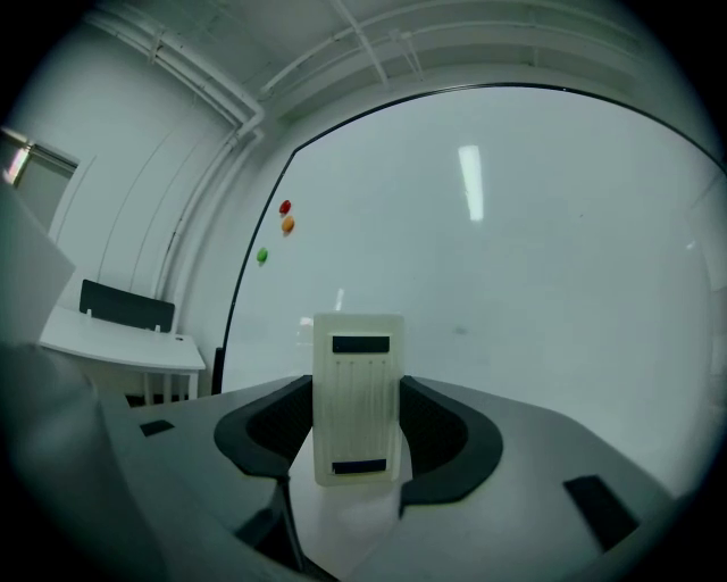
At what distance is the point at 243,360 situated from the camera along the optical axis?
0.256 m

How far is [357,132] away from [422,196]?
240 millimetres

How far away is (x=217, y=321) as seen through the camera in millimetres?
498

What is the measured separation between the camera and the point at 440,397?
63mm

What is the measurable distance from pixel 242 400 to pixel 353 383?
2.14 inches

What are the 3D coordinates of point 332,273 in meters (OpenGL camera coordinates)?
(-0.034, 0.020, -0.189)

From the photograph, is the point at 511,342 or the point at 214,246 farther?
the point at 214,246

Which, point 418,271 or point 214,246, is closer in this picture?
point 418,271

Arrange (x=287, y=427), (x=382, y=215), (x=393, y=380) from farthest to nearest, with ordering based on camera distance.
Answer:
(x=382, y=215) > (x=393, y=380) > (x=287, y=427)

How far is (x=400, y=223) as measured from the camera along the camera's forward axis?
16.0cm

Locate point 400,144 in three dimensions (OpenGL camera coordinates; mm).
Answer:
(53, 202, -190)

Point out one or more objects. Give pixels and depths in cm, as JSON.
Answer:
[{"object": "white eraser", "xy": [358, 395], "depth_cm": 8.4}]

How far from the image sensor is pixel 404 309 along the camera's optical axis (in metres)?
0.137

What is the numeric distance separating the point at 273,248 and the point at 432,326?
287mm

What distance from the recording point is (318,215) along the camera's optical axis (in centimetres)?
23.4

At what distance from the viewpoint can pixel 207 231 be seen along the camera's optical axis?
3.764ft

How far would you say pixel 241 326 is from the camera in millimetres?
284

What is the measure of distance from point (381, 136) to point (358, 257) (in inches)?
8.51
